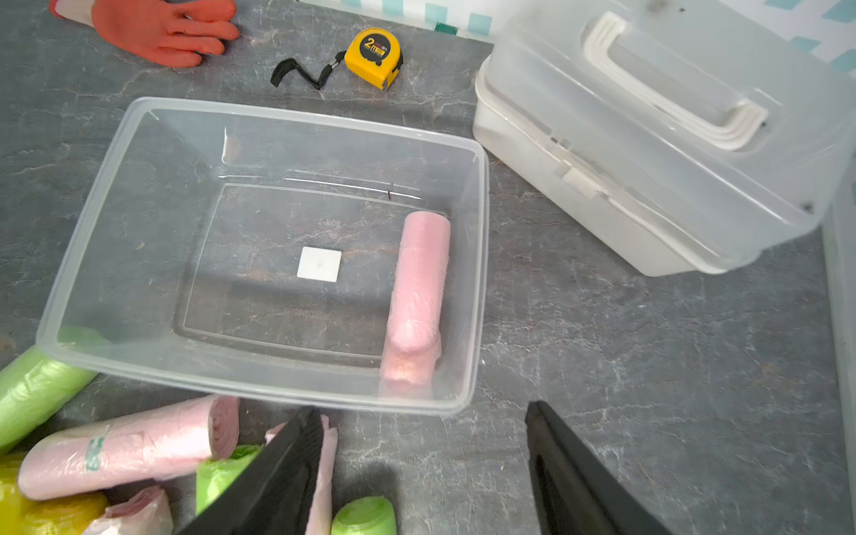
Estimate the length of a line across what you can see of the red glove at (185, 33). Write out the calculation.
Real size ≈ 17.0 cm
Endpoints: (99, 33), (239, 33)
Size in pixels = 239 - 99 = 140 px
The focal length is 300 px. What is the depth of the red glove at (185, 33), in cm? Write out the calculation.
Distance = focal length · real size / size in pixels = 300 · 17.0 / 140 = 36.4 cm
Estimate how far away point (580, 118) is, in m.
0.241
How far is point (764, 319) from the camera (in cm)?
31.4
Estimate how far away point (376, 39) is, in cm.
35.2
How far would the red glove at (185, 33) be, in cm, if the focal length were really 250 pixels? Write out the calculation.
Distance = focal length · real size / size in pixels = 250 · 17.0 / 140 = 30.4 cm
